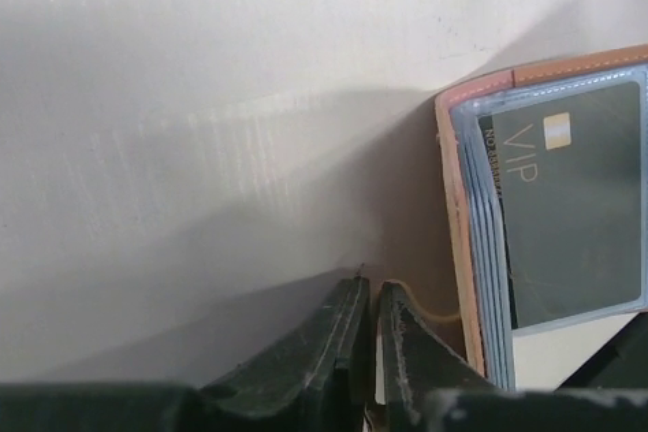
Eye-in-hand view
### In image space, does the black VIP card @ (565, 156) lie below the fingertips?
no

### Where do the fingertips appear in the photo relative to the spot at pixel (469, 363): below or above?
above

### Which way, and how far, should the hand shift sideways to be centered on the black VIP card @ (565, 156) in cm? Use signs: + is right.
5.7

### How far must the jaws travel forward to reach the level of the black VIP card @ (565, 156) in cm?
3.7

